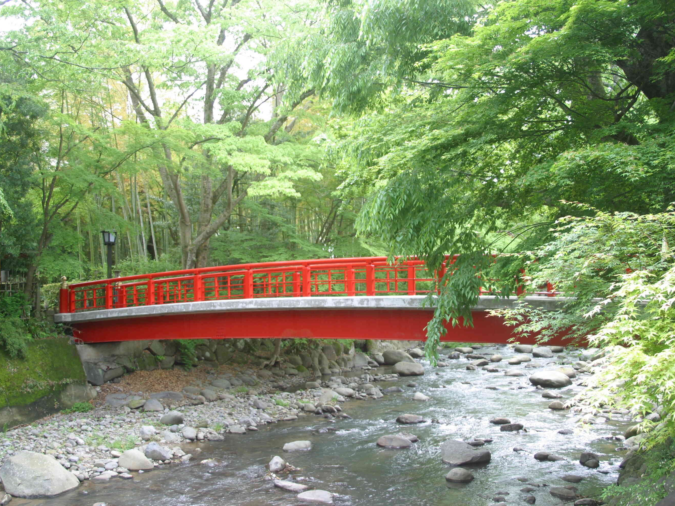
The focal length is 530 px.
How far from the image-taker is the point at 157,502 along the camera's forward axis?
25.8ft

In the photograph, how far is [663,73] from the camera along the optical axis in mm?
6315

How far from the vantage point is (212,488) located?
8.45 m

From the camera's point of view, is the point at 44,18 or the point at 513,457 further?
the point at 44,18

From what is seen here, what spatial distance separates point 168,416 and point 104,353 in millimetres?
3703

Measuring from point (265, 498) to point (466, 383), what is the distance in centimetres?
918

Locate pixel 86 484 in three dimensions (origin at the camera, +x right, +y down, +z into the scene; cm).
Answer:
(-400, 369, 852)

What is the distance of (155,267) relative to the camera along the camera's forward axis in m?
17.9

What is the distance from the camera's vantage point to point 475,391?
14.6m

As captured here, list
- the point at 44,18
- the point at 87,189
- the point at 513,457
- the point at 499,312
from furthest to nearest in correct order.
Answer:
1. the point at 87,189
2. the point at 44,18
3. the point at 513,457
4. the point at 499,312

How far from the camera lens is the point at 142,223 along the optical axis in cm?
2060

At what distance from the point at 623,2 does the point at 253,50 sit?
1158 centimetres

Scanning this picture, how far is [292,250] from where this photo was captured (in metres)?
16.8

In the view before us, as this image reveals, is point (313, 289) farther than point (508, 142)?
Yes

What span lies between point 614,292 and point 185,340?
43.3 feet

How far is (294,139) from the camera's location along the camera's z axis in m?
17.7

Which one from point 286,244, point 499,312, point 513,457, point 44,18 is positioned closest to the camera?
point 499,312

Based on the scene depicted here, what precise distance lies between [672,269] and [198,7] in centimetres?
1601

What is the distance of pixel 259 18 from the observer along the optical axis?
571 inches

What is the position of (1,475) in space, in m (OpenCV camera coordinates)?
(-5.12, 3.40, 8.19)

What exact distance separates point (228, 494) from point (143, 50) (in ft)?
32.0

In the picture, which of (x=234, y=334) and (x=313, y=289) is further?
(x=313, y=289)

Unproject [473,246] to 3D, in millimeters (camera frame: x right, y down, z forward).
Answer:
(1944, -96, 7557)
